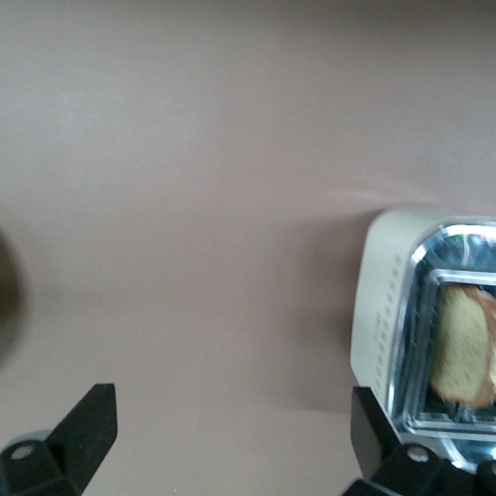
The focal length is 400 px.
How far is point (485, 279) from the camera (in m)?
0.365
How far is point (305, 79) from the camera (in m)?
0.507
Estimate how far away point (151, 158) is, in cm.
52.1
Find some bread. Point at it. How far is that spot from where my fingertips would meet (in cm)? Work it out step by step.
Where the fingertips would meet: pixel (237, 395), depth: about 16.4 cm
Bread: pixel (468, 344), depth: about 35.6 cm
Forward = object depth - fingertip depth = 35.6 - 16.4 = 19.2 cm
Right of the fingertips: about 19.4 cm
Down from the fingertips: about 2.5 cm
Distance = sqrt(forward^2 + right^2 + down^2) = sqrt(19.2^2 + 19.4^2 + 2.5^2) = 27.4 cm
